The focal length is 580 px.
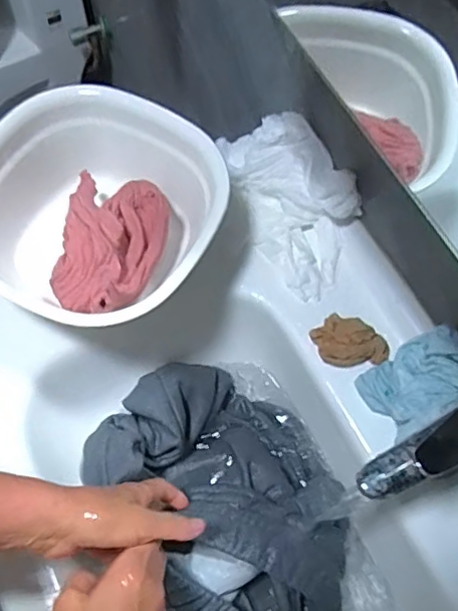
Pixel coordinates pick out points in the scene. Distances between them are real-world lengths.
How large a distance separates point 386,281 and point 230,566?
12.64 inches

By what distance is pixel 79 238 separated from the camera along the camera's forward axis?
540 mm

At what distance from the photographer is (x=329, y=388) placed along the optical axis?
1.919 ft

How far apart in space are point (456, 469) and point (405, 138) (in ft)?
1.056

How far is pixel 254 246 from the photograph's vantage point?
2.060 ft

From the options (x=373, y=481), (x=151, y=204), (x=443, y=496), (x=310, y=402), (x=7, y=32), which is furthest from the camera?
(x=7, y=32)

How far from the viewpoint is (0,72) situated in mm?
1279

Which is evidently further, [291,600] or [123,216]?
[123,216]

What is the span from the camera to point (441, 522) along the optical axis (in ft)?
1.688

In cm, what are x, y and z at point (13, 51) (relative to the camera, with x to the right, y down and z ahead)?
(-46.3, -54.1, 127.8)

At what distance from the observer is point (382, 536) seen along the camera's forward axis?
57.8 centimetres

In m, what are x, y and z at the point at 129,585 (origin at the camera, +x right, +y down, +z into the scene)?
(-0.072, 0.201, 0.396)

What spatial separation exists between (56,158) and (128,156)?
74 mm

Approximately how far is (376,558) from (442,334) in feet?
0.797

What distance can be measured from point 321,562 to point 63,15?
3.932ft

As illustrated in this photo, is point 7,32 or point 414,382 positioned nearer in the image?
point 414,382

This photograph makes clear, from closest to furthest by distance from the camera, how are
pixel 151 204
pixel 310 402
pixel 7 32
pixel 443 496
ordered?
pixel 443 496, pixel 151 204, pixel 310 402, pixel 7 32

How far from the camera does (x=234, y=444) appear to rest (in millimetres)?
611

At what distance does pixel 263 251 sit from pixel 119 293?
17.2 centimetres

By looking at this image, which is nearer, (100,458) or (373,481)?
(373,481)

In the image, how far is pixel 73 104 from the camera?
23.12 inches

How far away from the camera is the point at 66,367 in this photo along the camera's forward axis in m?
0.581

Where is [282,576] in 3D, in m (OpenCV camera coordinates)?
(0.049, 0.246, 0.506)
